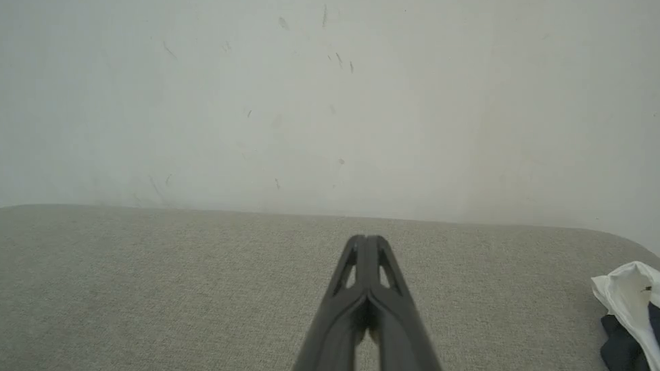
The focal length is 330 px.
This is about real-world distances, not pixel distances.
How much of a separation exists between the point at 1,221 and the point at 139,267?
1.061ft

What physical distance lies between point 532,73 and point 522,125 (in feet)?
0.24

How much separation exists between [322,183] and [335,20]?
26.0 centimetres

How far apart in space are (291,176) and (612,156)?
517 mm

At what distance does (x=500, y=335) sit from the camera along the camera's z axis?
25.3 centimetres

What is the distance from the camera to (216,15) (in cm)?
51.6

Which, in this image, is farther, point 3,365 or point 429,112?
point 429,112

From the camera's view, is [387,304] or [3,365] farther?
[3,365]

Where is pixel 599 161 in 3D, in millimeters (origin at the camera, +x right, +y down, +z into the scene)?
(408, -38, 462)

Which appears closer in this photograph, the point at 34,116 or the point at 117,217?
the point at 117,217

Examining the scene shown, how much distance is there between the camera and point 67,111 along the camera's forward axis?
2.194 ft

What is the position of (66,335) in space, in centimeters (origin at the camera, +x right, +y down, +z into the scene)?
(-22.0, 12.6, 29.2)

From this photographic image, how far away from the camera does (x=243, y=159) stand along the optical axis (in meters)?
0.62

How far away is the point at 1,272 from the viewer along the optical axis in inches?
15.40

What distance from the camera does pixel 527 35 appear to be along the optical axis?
0.42m

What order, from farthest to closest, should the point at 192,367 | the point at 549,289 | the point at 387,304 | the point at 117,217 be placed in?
the point at 117,217 > the point at 549,289 > the point at 192,367 > the point at 387,304

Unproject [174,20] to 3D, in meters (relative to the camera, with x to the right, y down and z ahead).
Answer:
(-0.232, -0.247, 0.536)

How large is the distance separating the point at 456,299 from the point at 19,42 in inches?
31.90

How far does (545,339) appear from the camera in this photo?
0.803ft

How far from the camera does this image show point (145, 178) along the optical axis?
27.56 inches

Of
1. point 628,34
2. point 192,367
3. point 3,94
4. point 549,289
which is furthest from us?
point 3,94

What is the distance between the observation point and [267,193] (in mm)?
643

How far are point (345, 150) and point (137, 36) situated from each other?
1.214 ft
